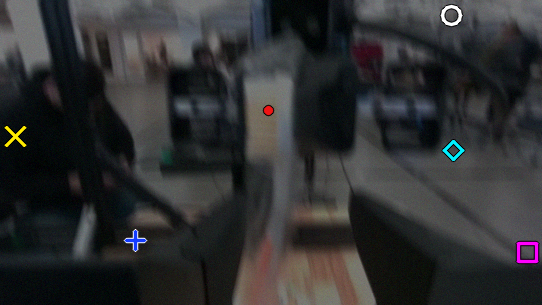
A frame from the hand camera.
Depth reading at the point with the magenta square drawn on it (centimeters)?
194 centimeters
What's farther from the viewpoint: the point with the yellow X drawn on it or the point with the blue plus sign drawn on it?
the point with the yellow X drawn on it
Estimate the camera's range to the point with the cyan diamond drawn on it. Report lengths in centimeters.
392 centimeters
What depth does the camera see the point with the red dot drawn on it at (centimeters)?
10 centimeters
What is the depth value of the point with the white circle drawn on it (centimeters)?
466 centimeters
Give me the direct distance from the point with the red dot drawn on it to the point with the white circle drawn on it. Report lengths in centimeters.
594 centimeters
